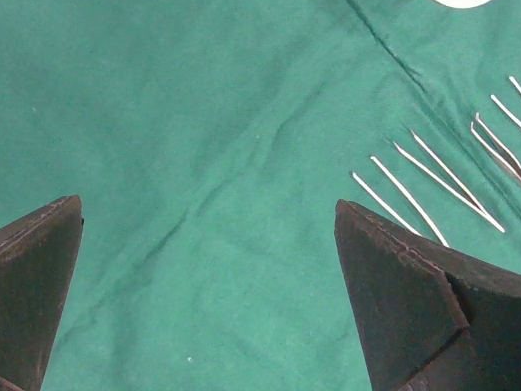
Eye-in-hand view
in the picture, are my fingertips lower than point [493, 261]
no
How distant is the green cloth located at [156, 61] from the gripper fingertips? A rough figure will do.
136 mm
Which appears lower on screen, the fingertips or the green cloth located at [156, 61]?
the fingertips
